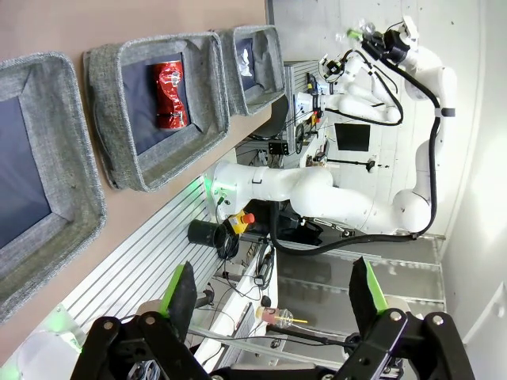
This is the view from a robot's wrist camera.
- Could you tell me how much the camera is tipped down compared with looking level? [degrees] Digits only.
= 20
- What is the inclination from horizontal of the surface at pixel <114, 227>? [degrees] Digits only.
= 0
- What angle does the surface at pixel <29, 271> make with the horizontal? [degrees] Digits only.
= 78
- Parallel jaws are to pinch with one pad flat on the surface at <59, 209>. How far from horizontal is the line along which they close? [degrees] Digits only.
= 74
